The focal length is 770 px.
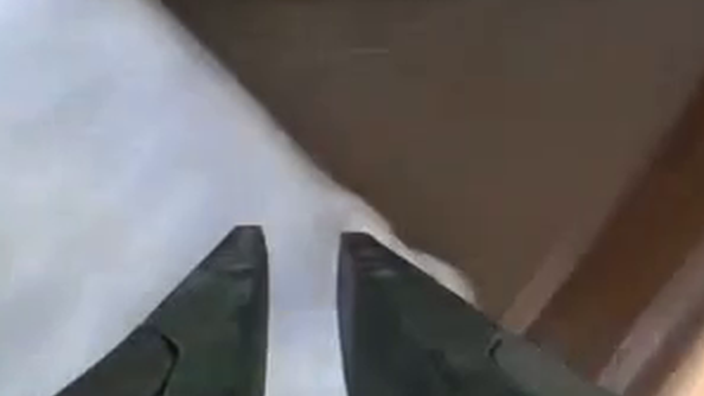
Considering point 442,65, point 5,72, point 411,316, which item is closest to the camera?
point 411,316

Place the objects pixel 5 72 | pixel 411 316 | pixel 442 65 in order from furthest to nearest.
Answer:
pixel 442 65 > pixel 5 72 > pixel 411 316

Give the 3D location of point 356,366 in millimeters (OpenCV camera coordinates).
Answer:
(0, 20, 96)

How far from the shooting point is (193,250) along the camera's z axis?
139mm

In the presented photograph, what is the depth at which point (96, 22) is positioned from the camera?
13.1 centimetres

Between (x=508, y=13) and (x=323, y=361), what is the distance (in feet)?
0.258

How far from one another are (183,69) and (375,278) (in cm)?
6.6

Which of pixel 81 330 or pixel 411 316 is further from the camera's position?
pixel 81 330

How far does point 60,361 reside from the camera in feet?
0.449

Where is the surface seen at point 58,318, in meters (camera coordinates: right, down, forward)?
(-0.054, 0.022, 0.136)

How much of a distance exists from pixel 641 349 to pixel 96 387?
12.4 cm

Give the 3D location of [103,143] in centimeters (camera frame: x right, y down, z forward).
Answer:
(-4.5, -1.0, 13.3)

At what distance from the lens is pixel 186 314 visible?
3.03 inches

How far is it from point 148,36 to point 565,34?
0.281 feet

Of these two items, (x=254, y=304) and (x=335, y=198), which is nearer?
(x=254, y=304)

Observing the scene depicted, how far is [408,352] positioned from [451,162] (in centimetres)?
8.6

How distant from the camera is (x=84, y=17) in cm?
13.0

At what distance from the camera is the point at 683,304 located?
16.0 centimetres

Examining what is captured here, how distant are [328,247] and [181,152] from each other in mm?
33

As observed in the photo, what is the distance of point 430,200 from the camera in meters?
0.158

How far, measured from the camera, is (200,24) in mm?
142

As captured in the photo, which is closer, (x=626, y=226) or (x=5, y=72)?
(x=5, y=72)

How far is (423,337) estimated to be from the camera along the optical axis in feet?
0.250
